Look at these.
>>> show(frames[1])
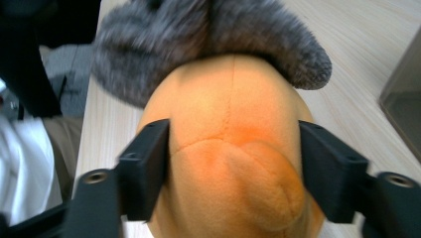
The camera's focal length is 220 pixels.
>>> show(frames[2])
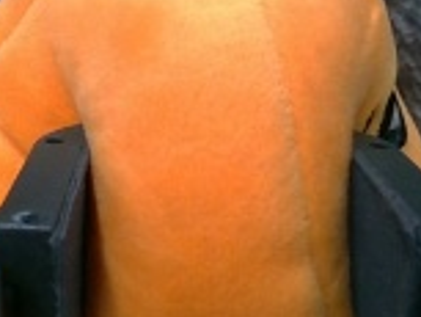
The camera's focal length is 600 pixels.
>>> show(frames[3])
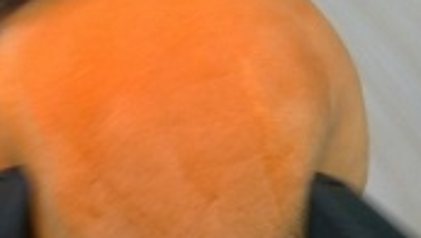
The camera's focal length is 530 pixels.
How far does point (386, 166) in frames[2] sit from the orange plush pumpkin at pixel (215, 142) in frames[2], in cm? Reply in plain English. Best guess: 2.4 cm.
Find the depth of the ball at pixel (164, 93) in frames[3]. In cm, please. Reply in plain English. Roughly 9.1 cm.
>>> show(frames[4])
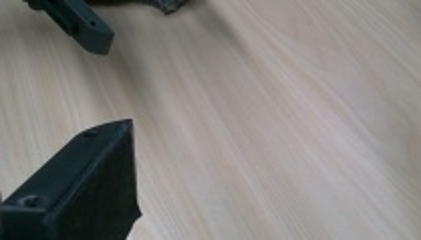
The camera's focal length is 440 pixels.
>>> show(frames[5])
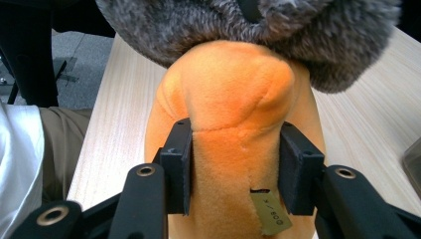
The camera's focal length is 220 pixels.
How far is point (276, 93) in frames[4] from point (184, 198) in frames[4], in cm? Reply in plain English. ~10.3 cm
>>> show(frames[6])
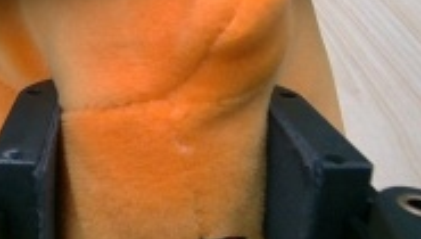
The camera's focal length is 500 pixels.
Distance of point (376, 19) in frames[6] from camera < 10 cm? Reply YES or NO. NO
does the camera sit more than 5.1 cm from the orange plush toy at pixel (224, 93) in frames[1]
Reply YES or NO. YES
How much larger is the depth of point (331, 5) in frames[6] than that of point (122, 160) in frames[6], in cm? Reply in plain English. About 23.3 cm further away.
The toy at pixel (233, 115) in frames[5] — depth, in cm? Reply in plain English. 8.0 cm, roughly.
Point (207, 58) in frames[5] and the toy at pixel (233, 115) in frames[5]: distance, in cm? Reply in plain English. That's roughly 2.6 cm.
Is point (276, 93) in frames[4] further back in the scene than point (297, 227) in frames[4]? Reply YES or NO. YES
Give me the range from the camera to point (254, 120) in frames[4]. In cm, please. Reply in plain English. Roughly 30.2 cm.
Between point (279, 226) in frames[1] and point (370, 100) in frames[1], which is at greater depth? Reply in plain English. Point (370, 100) in frames[1], it's more distant.
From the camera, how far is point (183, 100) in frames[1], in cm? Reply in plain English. Point (183, 100) in frames[1] sits about 8.6 cm away.
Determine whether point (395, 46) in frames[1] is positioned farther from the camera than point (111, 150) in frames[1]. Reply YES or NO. YES
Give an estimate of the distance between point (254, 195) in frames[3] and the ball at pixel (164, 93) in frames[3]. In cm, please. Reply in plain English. Best guess: 2.3 cm.
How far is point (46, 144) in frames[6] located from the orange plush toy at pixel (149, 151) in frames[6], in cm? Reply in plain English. The distance is about 1.6 cm.
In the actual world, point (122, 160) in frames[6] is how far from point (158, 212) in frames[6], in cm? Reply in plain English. Somewhere around 1.0 cm.
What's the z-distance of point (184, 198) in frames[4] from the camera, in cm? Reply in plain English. Close to 27.0 cm.
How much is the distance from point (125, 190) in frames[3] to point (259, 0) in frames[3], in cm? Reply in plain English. Roughly 4.6 cm.
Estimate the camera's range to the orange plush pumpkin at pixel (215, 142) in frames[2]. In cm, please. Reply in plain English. The camera is 7.8 cm from the orange plush pumpkin at pixel (215, 142) in frames[2].
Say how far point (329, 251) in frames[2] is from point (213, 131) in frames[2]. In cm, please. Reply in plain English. About 2.2 cm apart.
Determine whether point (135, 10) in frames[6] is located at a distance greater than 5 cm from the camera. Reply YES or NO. YES
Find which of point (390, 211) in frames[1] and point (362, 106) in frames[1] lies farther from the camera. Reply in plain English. The more distant is point (362, 106) in frames[1].
